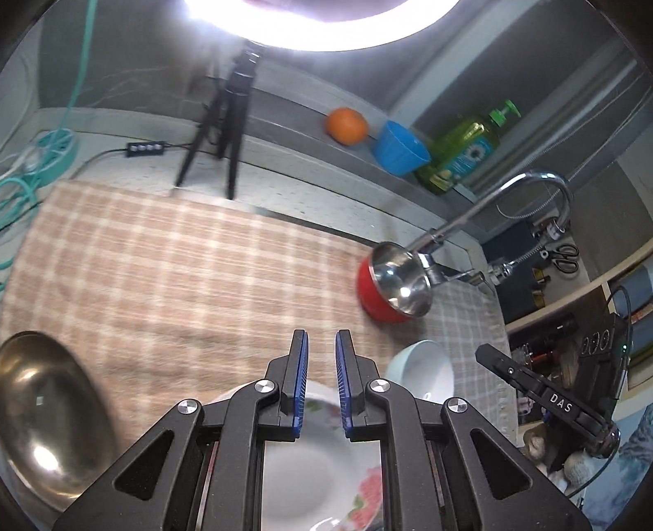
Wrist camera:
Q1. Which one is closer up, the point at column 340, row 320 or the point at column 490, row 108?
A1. The point at column 340, row 320 is in front.

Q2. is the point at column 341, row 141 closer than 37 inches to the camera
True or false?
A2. true

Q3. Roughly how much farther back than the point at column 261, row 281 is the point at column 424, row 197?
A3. My estimate is 9.3 inches.

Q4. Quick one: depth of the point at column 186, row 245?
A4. I'd say 9.8 inches.

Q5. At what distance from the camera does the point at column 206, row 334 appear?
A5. Depth: 8.5 inches.

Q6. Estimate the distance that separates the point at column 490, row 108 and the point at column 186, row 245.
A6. Straight line: 26.3 inches.

